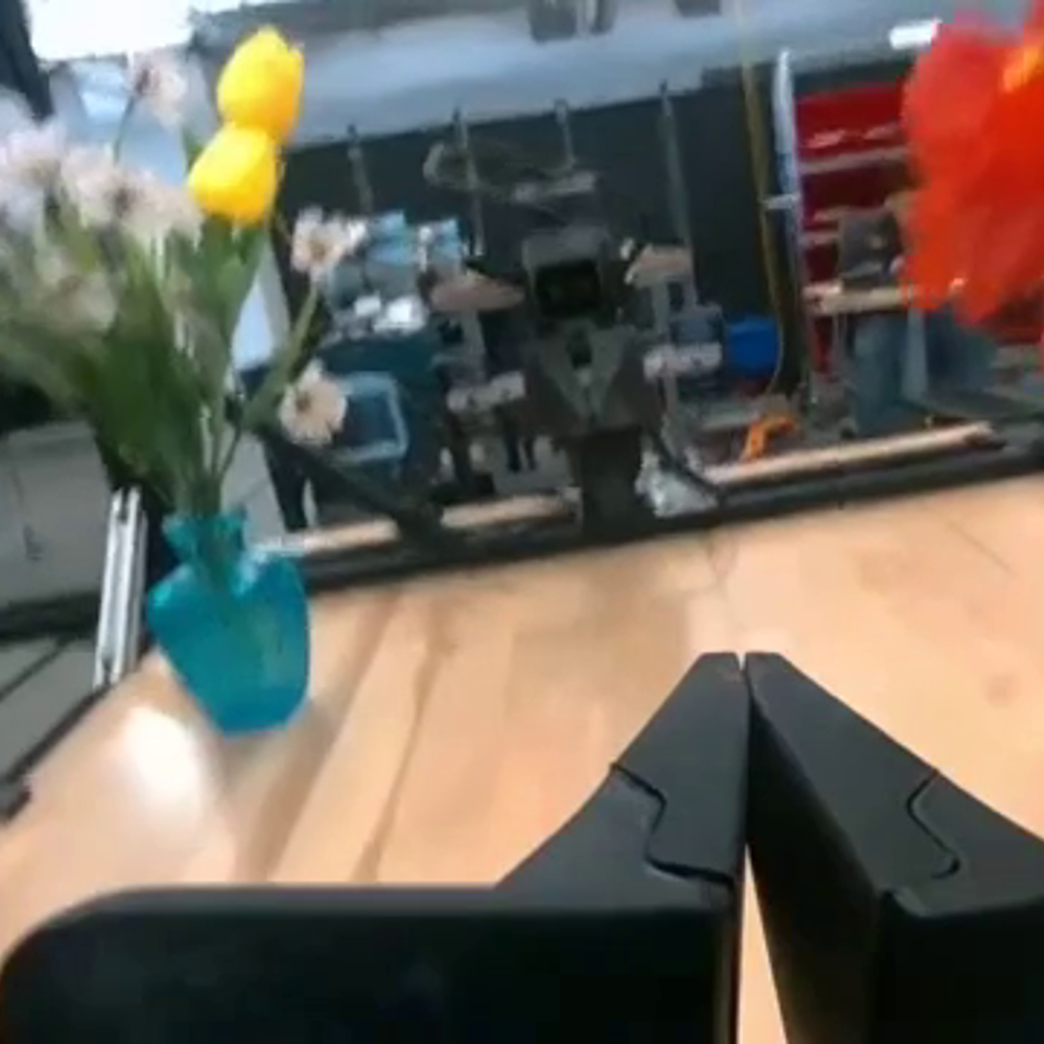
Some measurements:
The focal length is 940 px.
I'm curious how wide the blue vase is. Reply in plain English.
About 0.085 m, judging by the image.
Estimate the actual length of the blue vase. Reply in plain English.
It's 0.130 m long.
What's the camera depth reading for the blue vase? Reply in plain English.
The camera is 0.519 m from the blue vase.
